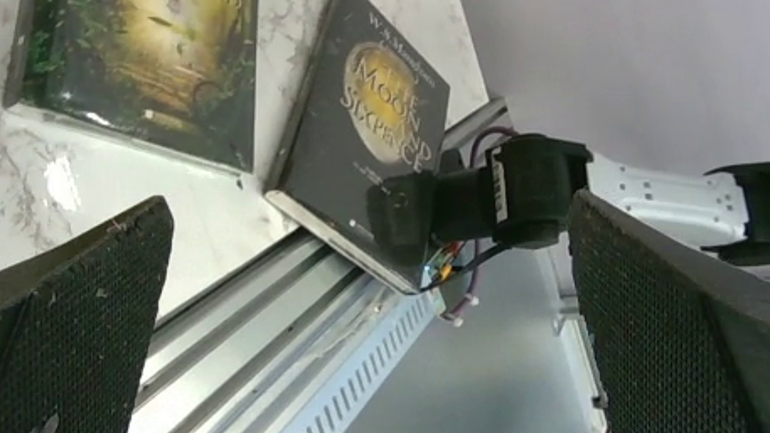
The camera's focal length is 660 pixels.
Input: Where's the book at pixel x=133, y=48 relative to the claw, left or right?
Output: left
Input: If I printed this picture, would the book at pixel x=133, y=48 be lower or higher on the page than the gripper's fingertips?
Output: higher
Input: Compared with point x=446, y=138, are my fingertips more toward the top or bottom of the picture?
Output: bottom
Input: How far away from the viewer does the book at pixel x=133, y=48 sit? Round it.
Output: 35 centimeters
